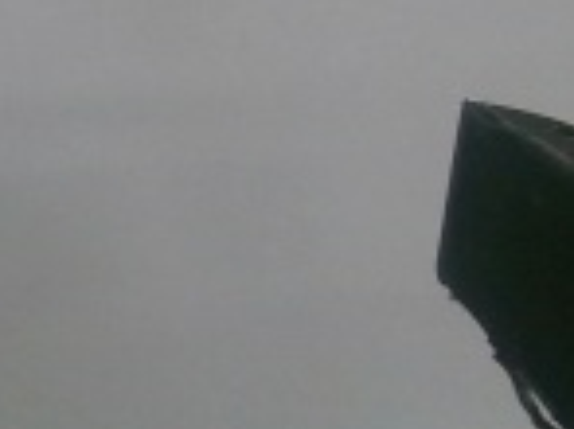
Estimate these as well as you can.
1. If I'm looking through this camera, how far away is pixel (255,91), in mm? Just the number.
209
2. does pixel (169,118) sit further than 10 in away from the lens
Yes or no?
No
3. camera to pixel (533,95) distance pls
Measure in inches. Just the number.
9.1
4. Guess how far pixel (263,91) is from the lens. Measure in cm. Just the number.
21.0
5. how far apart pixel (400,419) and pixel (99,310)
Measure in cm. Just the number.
5.9
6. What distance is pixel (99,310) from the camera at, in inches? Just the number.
6.5
